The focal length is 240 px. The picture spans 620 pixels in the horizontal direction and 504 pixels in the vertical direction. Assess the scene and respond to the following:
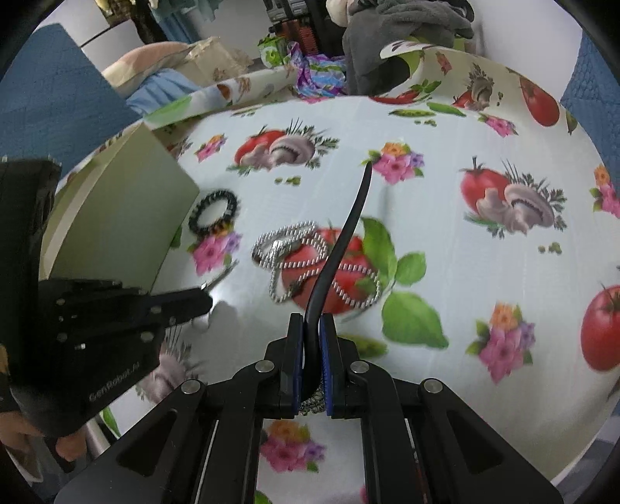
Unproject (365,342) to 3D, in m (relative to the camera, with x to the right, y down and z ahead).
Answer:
(0.037, 0.052, 0.140)

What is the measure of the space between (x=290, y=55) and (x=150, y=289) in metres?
1.38

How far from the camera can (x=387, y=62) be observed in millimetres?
433

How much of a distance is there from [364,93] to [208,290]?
2.519 ft

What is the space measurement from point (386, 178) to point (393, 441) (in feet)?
0.63

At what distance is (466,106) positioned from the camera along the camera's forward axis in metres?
0.26

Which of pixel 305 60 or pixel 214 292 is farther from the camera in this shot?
pixel 305 60

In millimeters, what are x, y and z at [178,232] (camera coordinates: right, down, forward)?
(-137, -28, 224)

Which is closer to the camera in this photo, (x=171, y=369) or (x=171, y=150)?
(x=171, y=369)

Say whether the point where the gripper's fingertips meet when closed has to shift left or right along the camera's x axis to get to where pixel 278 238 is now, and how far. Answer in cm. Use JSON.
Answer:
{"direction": "left", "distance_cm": 2.4}

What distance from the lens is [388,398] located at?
61 millimetres

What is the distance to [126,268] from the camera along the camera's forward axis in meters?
0.17

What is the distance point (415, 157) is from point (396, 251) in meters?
0.10

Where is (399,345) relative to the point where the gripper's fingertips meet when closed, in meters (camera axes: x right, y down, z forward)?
(0.056, 0.017, 0.005)

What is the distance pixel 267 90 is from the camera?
48.0cm

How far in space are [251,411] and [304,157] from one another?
0.714ft

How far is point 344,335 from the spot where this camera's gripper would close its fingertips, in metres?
0.03

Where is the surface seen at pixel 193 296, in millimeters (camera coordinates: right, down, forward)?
(-77, 25, 148)

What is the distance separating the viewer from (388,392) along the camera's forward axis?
64mm

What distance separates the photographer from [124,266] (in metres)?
0.17

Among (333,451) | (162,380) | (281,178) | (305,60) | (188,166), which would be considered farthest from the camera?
(305,60)

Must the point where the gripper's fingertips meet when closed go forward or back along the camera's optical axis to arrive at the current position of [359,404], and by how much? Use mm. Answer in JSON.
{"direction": "back", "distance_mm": 64}

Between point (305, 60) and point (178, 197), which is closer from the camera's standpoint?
point (178, 197)

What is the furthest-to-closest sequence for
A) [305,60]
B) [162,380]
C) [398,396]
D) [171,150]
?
[305,60] → [171,150] → [162,380] → [398,396]

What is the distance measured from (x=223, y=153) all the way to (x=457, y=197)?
264mm

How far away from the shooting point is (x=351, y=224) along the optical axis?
0.14 m

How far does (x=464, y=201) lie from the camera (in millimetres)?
164
